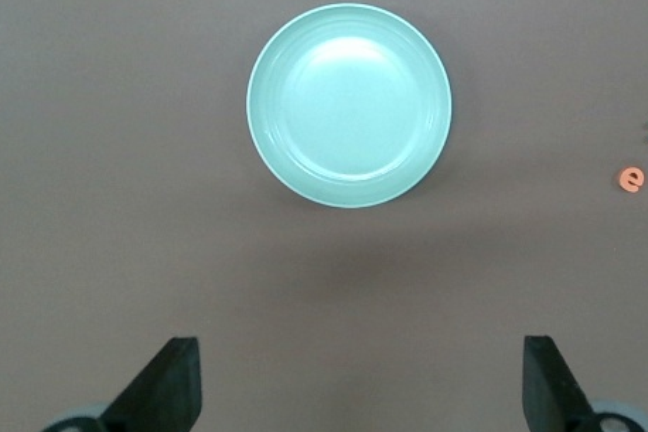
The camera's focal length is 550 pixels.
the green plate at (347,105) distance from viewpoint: 54.8 centimeters
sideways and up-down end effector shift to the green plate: left by 4.1 centimeters, then up by 6.3 centimeters
